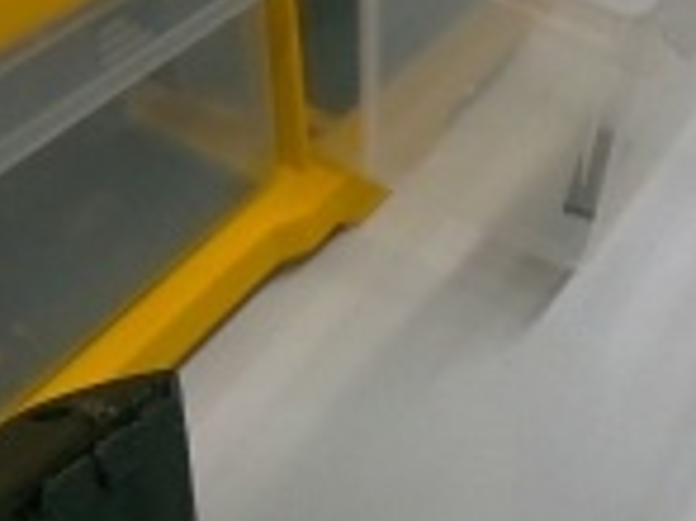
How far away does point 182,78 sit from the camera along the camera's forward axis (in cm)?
25.3

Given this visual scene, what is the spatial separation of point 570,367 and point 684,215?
79mm

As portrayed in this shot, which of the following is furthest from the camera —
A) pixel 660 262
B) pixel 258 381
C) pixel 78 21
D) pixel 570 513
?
pixel 660 262

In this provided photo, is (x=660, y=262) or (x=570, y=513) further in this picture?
(x=660, y=262)

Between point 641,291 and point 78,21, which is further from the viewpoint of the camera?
point 641,291

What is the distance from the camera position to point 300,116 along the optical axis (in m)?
0.295

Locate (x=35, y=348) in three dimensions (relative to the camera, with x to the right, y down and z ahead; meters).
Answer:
(-0.066, 0.020, 0.247)

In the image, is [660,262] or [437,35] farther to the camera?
[660,262]

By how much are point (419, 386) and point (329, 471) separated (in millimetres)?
36

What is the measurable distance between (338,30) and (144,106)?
5.6 cm

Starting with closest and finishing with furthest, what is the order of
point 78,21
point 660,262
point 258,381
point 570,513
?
point 78,21 < point 570,513 < point 258,381 < point 660,262

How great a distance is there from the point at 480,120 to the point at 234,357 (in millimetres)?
92

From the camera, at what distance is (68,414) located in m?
0.087

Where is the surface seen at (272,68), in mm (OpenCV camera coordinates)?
(-17, -48, 281)

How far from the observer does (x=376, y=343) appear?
29.2 centimetres

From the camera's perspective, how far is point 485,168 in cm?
27.5

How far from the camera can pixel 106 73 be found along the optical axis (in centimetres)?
21.8

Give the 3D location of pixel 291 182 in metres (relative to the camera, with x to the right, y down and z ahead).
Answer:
(-0.014, -0.021, 0.305)

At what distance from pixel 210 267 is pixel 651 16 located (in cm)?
12.9

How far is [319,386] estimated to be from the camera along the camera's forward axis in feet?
0.928

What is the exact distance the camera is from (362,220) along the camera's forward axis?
1.071 ft

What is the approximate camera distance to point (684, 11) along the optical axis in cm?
23.0

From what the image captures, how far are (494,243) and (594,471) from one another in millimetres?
88
